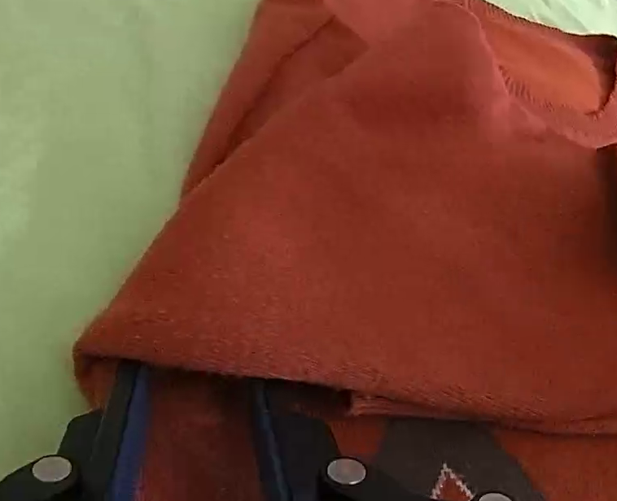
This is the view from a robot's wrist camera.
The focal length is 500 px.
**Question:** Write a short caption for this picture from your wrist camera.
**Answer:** A gripper reaches under the fold of a rust-red garment lying on a light green surface.

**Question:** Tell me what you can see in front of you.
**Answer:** A rust-red piece of clothing with a ribbed neckline lies folded over on a pale green cloth-like surface. Two black gripper fingers with blue edges come in from the bottom and their tips are hidden beneath the fold. Below the fold, part of a dark grey patterned area shows on the fabric.

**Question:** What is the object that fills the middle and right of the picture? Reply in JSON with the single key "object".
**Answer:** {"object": "folded garment"}

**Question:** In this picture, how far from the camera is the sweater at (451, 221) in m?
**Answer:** The sweater at (451, 221) sits about 0.153 meters away.

